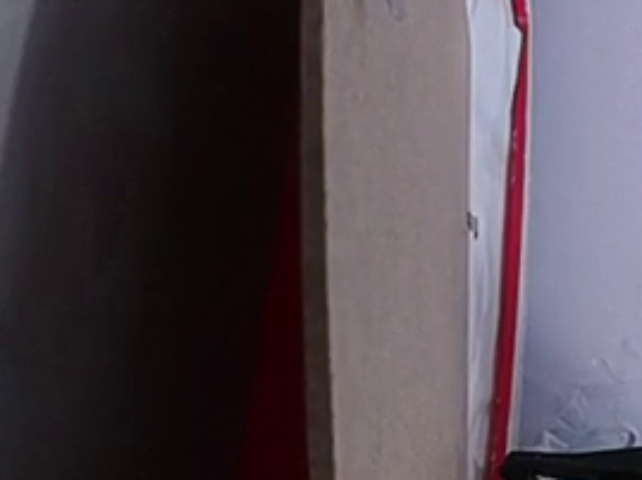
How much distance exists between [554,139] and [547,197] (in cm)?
6.4

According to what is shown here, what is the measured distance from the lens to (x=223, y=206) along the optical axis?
14.4cm

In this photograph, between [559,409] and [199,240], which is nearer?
[199,240]

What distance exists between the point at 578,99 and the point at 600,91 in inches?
1.00

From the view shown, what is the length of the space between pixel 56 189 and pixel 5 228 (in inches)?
0.40

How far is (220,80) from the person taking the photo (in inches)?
5.56

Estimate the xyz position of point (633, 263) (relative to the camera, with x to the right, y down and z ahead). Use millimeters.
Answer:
(324, 28, 836)

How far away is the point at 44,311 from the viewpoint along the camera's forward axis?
0.320ft

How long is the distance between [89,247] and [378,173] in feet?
0.13

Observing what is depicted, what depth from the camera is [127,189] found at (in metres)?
0.12

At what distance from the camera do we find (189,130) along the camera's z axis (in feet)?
0.43

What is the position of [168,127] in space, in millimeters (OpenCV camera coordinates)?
(-23, -17, 125)

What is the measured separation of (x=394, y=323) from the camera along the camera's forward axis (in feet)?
0.38

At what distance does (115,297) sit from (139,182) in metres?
0.02

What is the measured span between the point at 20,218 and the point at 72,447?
0.103ft

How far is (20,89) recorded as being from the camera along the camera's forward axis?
0.09 m

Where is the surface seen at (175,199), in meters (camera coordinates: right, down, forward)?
(-0.022, -0.006, 0.128)

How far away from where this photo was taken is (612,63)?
881 mm

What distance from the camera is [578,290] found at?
2.780ft
